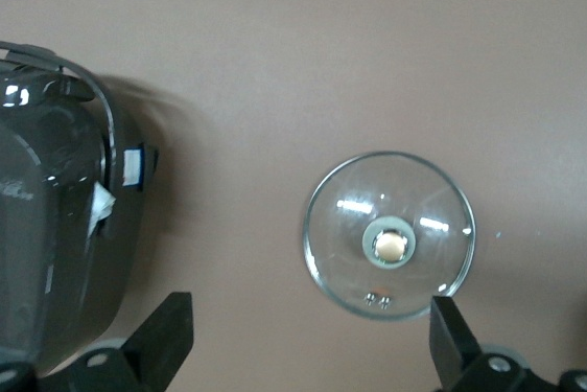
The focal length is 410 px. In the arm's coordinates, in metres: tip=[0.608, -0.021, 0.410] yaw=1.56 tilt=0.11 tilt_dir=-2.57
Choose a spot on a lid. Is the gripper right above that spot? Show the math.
Lid: at (391, 228)
Going straight down, the gripper lands at: (349, 209)
Gap right in the image ≈ 0.056 m
Gap up in the image ≈ -0.020 m
Image right, in the arm's axes = (cos(yaw), sin(yaw)) = (cos(1.56), sin(1.56)) = (0.011, 1.000)
Image up, in the arm's axes = (-sin(yaw), cos(yaw)) = (-1.000, 0.011)
Move = gap right × image right + gap up × image up = 0.056 × (0.011, 1.000) + (-0.020) × (-1.000, 0.011) = (0.021, 0.056) m
Goal = tip + move = (0.608, -0.021) + (0.021, 0.056) = (0.629, 0.035) m
Length of the move = √(0.021² + 0.056²) = 0.060 m
Lined up (within 0.02 m)? 0.060 ≥ 0.02, so no
